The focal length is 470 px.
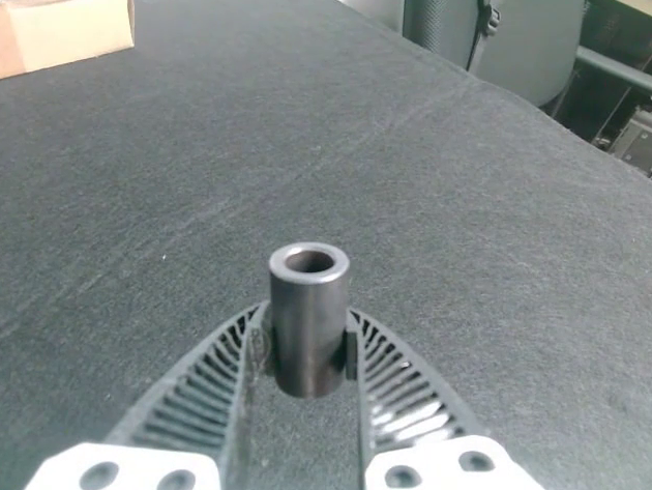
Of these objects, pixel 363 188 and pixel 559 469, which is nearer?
pixel 559 469

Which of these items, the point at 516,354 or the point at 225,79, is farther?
the point at 225,79

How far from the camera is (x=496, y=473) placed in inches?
2.96

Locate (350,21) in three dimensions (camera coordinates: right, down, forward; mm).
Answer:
(26, -238, 499)

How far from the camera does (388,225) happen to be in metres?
0.299

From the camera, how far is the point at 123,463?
0.074 meters

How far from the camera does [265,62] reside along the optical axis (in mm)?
409

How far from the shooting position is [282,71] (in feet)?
1.321

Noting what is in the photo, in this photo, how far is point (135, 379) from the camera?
0.203 metres

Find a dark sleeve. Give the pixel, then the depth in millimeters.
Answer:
[306,296], 112 millimeters

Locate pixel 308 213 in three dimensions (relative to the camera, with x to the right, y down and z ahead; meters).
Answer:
(-0.011, -0.019, 0.292)

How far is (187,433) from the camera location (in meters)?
0.085

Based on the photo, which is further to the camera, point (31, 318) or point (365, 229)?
point (365, 229)

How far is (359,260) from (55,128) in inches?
8.40

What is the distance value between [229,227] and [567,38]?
729 millimetres

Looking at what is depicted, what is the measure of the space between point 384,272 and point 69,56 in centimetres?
29.0

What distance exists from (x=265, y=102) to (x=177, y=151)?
92 millimetres

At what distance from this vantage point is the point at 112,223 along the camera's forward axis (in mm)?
257
